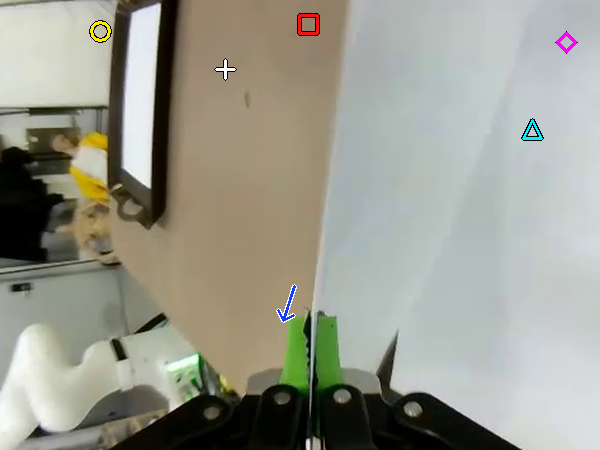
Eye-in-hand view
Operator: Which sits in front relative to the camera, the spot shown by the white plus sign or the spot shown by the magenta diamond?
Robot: The spot shown by the magenta diamond.
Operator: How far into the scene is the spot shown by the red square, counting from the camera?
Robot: 374 mm.
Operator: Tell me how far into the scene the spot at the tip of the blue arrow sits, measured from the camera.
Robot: 453 mm.
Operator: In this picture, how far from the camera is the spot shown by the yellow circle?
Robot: 3476 mm.
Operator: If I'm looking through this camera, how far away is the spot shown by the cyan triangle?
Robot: 226 mm.
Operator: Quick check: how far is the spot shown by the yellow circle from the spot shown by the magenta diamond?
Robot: 4090 mm.
